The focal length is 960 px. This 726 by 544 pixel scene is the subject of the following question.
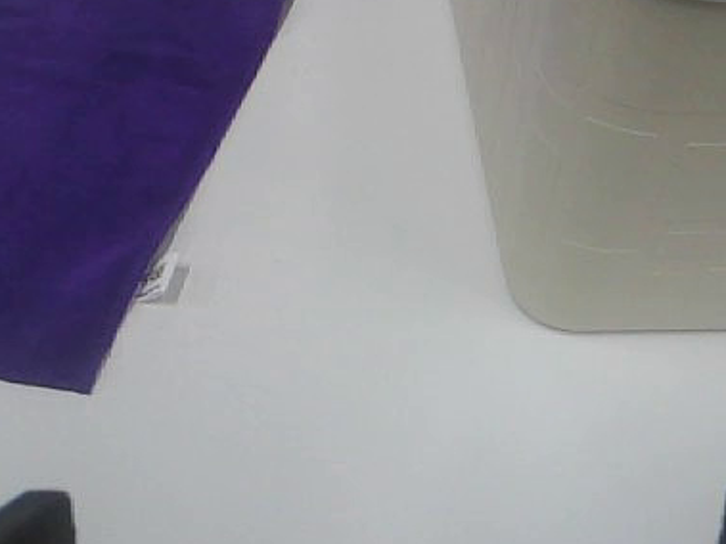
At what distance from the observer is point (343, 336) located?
1.515ft

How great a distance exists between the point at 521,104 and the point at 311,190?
0.463 ft

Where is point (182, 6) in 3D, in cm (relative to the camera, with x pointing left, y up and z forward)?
(11.3, 16.7, 61.6)

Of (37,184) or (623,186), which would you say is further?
(37,184)

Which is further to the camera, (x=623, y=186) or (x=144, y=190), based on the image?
(x=144, y=190)

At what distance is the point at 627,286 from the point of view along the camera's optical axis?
1.446ft

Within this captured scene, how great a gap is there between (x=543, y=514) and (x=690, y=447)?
8.1cm

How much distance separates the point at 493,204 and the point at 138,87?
218mm

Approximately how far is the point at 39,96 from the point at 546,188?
305 millimetres

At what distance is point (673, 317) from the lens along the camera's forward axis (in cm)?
46.5

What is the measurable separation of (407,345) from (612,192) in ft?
0.413

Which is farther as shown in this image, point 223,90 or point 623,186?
point 223,90

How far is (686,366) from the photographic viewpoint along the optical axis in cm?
46.3

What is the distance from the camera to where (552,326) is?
47.0cm

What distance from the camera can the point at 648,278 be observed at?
43.8 centimetres

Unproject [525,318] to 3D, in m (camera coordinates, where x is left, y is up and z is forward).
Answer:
(-0.081, -0.023, 0.475)

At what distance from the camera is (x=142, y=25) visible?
23.65 inches

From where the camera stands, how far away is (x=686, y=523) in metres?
0.408

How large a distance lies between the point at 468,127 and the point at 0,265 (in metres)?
0.266

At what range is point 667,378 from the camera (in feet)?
1.500

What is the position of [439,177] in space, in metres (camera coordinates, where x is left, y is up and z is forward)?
(-0.043, 0.053, 0.535)
